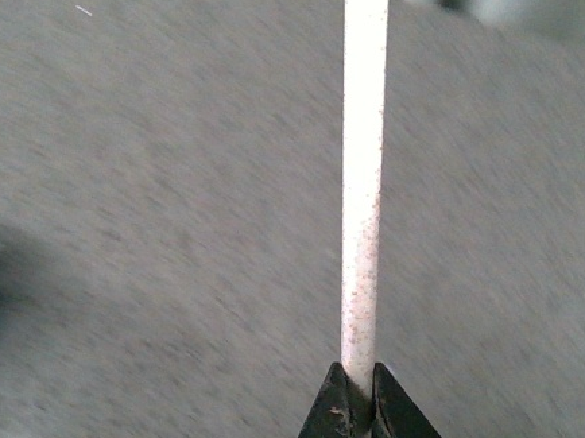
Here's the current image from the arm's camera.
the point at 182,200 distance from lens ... 35 cm
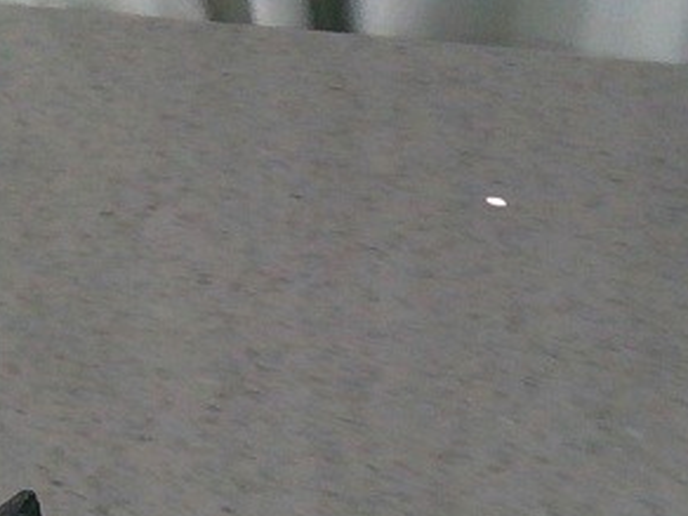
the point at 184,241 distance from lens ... 39 cm
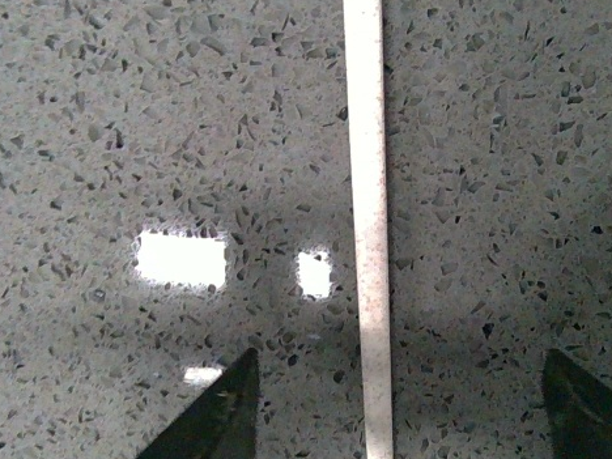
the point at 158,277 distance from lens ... 11 cm
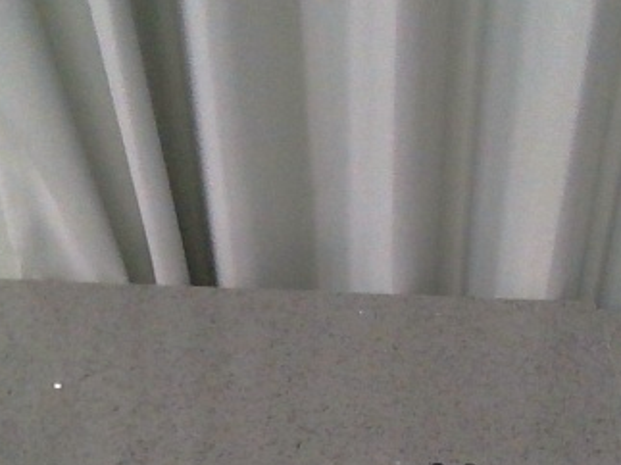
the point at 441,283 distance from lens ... 70 cm
